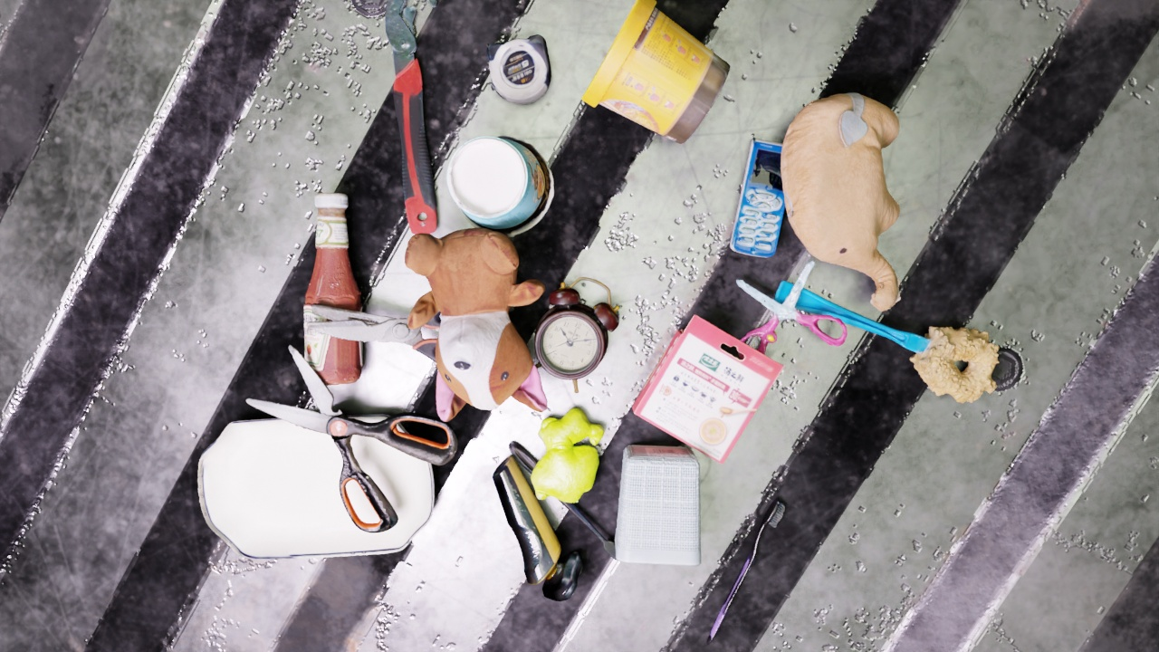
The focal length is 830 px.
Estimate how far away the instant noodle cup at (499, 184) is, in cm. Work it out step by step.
Opposite edges: (446, 184), (551, 184)
True span ~ 10.8 cm
Apparent span = 551 - 446 = 105 px
Depth = focal length * true span / apparent span = 830 * 10.8 / 105 = 85.4 cm
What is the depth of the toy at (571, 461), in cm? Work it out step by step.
Opposite edges: (577, 407), (560, 501)
True span ~ 10.7 cm
Apparent span = sqrt((577 - 560)**2 + (501 - 407)**2) = 96 px
Depth = focal length * true span / apparent span = 830 * 10.7 / 96 = 92.5 cm
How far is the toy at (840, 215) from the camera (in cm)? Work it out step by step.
Opposite edges: (875, 100), (875, 307)
True span ~ 21.5 cm
Apparent span = 307 - 100 = 207 px
Depth = focal length * true span / apparent span = 830 * 21.5 / 207 = 86.2 cm
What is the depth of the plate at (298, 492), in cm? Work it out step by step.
Opposite edges: (198, 488), (434, 488)
True span ~ 26.7 cm
Apparent span = 434 - 198 = 236 px
Depth = focal length * true span / apparent span = 830 * 26.7 / 236 = 93.9 cm
